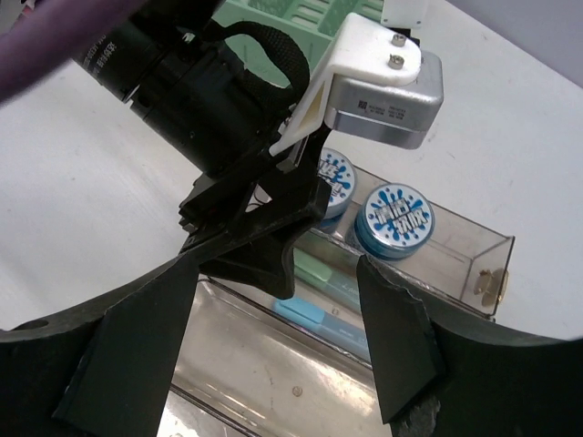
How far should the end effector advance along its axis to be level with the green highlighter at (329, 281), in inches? 3
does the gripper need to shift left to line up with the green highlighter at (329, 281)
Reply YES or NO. NO
